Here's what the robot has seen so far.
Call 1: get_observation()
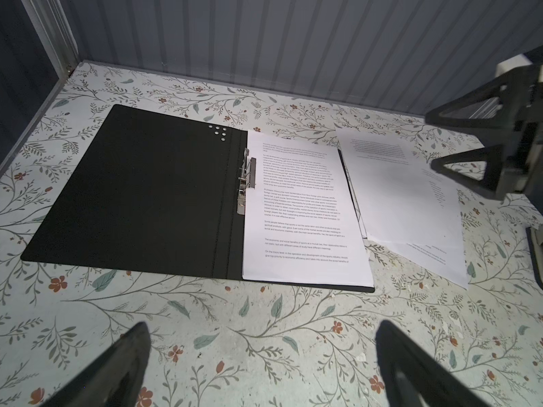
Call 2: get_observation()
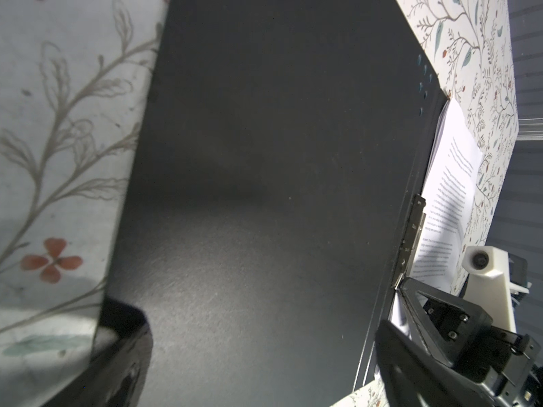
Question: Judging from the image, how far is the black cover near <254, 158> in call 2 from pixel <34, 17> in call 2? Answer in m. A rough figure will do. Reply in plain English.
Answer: About 0.08 metres.

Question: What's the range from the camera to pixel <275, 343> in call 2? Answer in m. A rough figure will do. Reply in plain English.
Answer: The camera is 0.15 metres from pixel <275, 343> in call 2.

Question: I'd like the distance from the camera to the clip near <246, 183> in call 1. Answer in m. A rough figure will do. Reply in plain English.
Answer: Around 0.41 metres.

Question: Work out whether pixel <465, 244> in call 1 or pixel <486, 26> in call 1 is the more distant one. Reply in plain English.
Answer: It's pixel <486, 26> in call 1.

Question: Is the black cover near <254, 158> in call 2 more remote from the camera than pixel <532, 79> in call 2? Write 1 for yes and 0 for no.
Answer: 0

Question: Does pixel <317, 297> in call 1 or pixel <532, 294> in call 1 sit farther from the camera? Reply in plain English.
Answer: Pixel <532, 294> in call 1 is farther.

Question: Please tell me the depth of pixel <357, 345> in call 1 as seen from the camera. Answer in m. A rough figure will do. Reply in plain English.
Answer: 0.32 metres from the camera.

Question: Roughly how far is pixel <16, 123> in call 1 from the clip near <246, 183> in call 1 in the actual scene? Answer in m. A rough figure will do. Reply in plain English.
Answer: Close to 0.43 metres.

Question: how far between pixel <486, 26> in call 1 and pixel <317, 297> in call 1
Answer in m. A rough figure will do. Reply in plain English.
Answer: About 0.75 metres.

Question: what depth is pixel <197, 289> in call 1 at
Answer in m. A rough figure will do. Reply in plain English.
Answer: 0.30 metres or so.

